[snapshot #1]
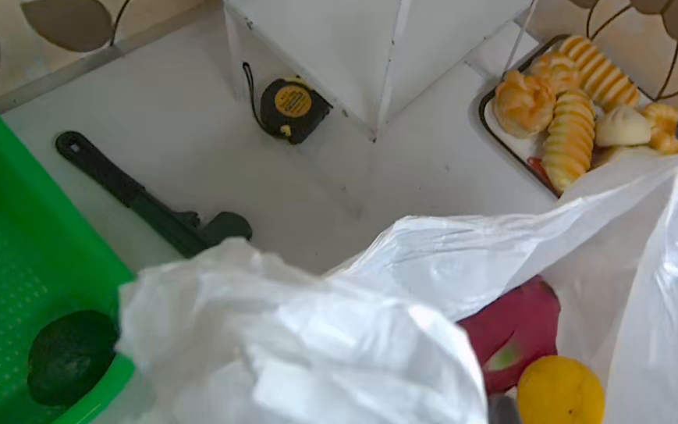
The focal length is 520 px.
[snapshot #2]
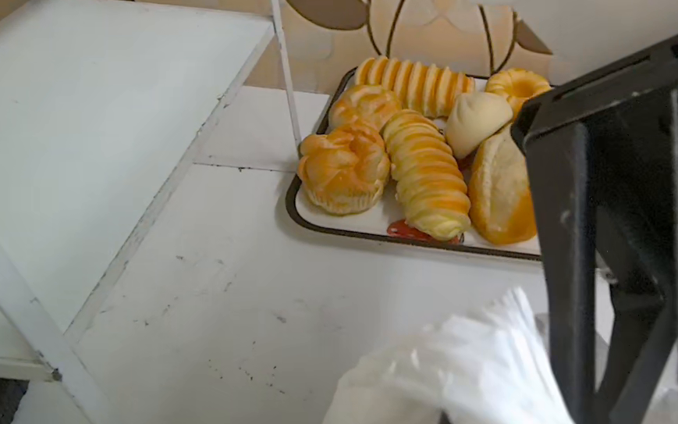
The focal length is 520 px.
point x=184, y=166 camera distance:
35.0 cm
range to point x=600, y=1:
11.4 cm
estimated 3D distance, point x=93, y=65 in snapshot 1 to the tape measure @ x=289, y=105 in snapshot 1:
24.4 cm
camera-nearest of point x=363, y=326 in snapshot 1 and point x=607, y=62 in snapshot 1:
point x=363, y=326 in snapshot 1
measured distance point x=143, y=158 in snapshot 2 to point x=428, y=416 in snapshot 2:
29.3 cm
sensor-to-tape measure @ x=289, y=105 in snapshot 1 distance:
64.1 cm
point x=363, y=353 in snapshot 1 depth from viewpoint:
9.6 cm
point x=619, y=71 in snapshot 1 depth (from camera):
69.0 cm
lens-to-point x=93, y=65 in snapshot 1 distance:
71.0 cm
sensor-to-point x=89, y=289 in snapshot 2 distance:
29.1 cm
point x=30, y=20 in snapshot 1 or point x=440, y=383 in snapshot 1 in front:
point x=440, y=383 in snapshot 1
